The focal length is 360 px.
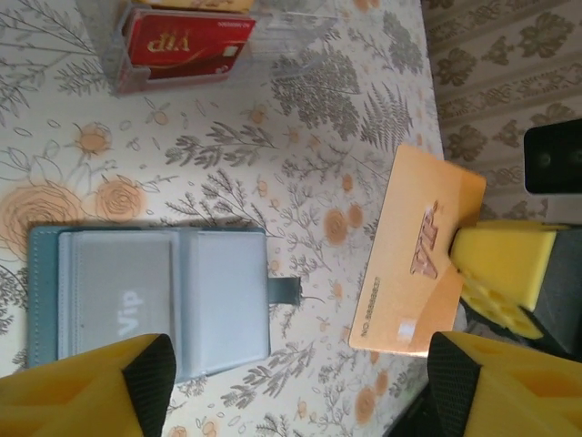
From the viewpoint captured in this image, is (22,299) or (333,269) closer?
(22,299)

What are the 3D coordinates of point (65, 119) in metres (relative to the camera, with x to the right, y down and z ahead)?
(-0.130, -0.057, 0.200)

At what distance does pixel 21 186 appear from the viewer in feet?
0.599

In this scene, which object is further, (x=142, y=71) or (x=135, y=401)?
(x=142, y=71)

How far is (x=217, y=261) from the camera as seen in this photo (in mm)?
249

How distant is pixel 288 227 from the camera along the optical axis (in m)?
0.325

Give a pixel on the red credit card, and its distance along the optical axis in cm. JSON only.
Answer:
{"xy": [186, 45], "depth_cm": 22.0}

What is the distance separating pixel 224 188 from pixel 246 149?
42mm

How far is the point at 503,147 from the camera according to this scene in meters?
0.617

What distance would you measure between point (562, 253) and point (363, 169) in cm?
29.1

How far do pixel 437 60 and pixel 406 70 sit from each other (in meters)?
0.180

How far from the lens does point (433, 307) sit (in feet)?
0.510

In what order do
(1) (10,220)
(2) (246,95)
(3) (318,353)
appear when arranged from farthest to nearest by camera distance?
(3) (318,353) > (2) (246,95) > (1) (10,220)

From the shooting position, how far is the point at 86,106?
20.8 cm

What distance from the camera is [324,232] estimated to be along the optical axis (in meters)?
0.363

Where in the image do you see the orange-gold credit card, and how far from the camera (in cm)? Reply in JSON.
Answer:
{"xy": [420, 250], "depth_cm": 15.1}

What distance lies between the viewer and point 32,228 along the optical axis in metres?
0.183

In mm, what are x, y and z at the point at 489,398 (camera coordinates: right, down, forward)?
(37, 34, 66)

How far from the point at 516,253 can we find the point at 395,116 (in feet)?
1.281
